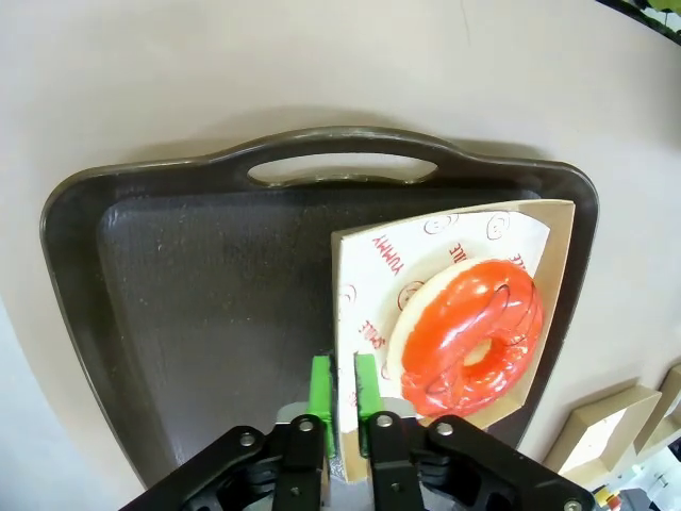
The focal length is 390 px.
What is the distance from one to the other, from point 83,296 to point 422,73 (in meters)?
0.20

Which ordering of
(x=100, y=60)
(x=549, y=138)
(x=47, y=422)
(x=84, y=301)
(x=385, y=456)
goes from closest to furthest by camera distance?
(x=385, y=456) < (x=100, y=60) < (x=84, y=301) < (x=549, y=138) < (x=47, y=422)

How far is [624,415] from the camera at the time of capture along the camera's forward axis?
337 millimetres

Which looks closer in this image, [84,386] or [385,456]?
[385,456]

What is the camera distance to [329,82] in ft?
0.53

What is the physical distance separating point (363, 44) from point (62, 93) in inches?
5.76

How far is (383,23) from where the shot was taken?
153mm

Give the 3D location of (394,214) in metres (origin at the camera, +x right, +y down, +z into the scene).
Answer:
(0.027, -0.023, 0.191)

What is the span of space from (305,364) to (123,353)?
10.8 cm

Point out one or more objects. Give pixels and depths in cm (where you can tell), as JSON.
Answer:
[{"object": "paper-lined cardboard box", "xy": [362, 267]}, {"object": "red donut", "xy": [474, 341], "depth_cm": 16.7}]

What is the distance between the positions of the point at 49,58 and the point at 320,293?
189 mm

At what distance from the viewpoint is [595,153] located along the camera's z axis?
0.20 meters

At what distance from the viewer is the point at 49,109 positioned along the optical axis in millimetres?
139

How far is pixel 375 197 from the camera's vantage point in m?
0.19

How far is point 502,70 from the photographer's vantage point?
16.9 cm

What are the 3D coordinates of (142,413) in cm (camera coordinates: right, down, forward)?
(-12.8, 9.9, 21.3)

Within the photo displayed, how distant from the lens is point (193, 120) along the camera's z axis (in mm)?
158

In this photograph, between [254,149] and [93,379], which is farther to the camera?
[93,379]
